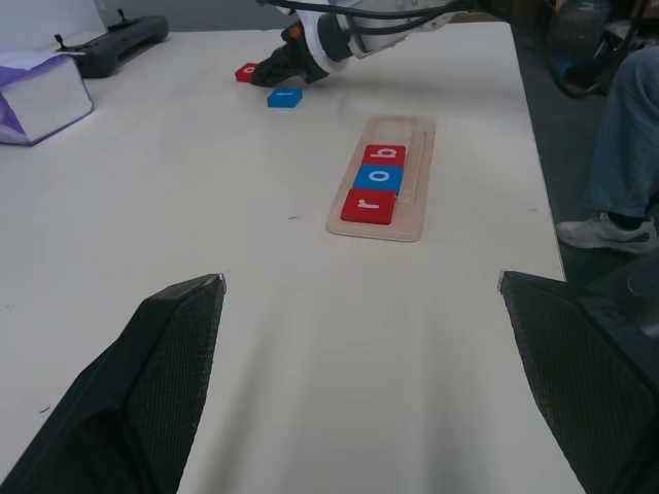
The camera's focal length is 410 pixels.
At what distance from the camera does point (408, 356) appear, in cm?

19.0

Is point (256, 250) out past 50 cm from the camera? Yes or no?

No

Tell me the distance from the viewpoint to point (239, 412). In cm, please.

17.7

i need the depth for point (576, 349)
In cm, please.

7.2

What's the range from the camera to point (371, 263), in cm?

24.1

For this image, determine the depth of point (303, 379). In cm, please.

18.6

